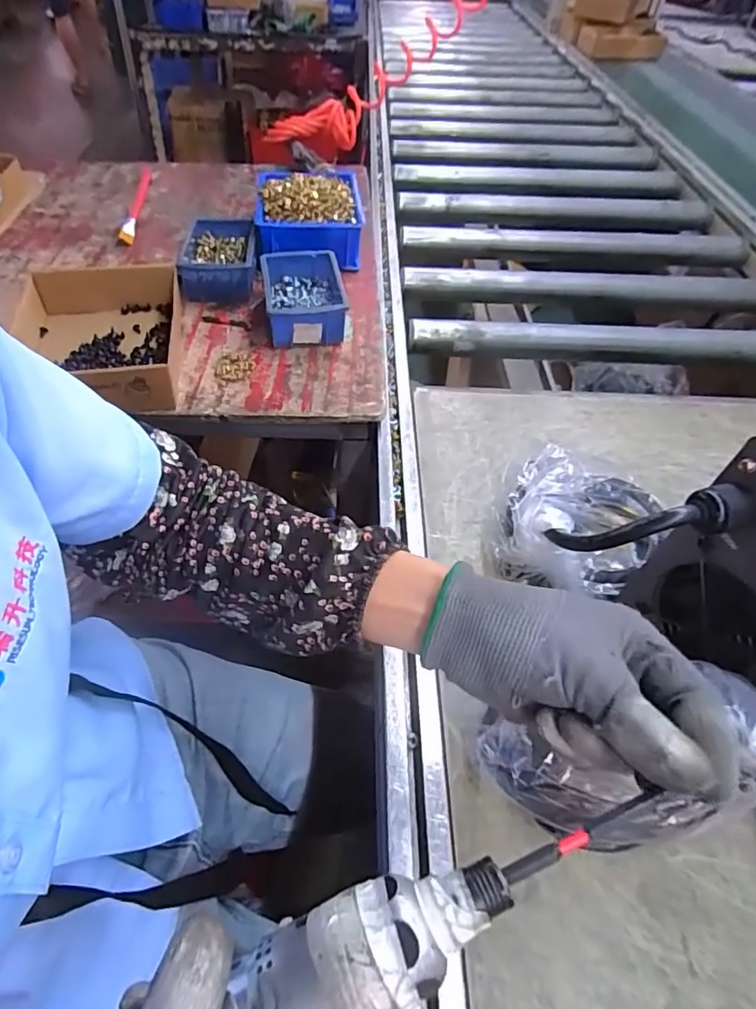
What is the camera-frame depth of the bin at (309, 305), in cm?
67.3
